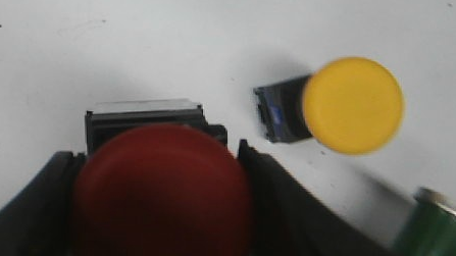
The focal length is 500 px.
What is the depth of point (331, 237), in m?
0.083
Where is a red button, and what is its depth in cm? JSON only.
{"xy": [162, 215], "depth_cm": 10.1}
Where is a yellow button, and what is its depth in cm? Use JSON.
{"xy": [353, 101], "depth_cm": 18.8}
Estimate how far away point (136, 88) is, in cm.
25.6
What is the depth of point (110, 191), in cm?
10.1
